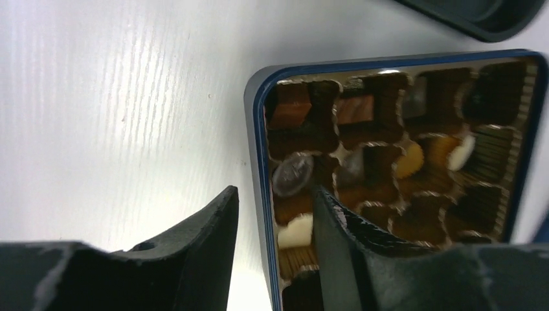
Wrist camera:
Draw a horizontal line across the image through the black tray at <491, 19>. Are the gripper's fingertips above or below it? below
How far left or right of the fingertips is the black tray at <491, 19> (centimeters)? right 16.2 cm
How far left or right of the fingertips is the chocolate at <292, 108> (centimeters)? right 1.0 cm
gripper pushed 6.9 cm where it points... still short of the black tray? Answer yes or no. yes
